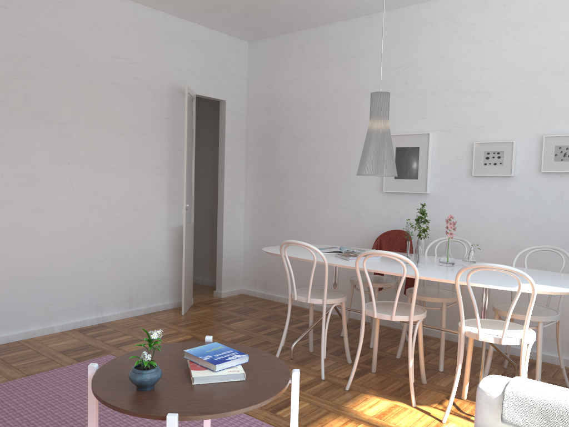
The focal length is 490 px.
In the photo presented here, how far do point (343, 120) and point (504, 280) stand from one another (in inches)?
98.9

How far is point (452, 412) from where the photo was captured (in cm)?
286

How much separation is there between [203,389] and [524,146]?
131 inches

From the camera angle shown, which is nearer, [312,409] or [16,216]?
[312,409]

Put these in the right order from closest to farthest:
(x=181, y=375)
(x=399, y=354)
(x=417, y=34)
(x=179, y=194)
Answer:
(x=181, y=375)
(x=399, y=354)
(x=417, y=34)
(x=179, y=194)

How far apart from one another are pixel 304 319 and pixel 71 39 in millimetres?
3203

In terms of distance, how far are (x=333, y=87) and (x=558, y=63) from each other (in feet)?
6.55

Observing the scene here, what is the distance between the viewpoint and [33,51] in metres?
3.84

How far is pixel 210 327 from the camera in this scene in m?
4.41

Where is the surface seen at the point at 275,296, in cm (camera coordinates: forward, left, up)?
(548, 10, -83)

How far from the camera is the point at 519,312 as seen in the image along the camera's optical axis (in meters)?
3.19

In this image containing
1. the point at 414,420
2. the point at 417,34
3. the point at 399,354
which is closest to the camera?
the point at 414,420

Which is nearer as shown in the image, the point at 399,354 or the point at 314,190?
the point at 399,354

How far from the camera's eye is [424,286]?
3.92 meters

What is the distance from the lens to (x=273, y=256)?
18.1 ft

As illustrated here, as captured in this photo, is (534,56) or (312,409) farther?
(534,56)

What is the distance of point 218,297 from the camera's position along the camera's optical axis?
557 centimetres

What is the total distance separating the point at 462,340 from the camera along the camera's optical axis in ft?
8.92

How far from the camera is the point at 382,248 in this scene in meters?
4.38

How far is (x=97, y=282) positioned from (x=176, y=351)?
2922 millimetres

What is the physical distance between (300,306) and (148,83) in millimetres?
2722

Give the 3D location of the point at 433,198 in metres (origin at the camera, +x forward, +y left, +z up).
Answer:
(4.29, -1.30, 0.20)

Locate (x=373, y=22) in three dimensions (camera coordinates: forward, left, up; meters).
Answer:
(4.60, -0.83, 1.86)
